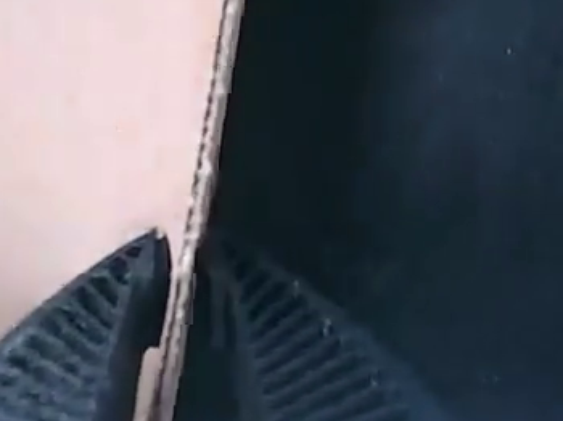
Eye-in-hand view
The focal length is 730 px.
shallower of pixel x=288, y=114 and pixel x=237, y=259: pixel x=237, y=259
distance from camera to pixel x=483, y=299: 15 cm
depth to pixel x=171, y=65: 15 cm
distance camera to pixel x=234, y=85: 15 cm
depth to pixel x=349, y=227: 15 cm
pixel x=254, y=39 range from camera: 15 cm
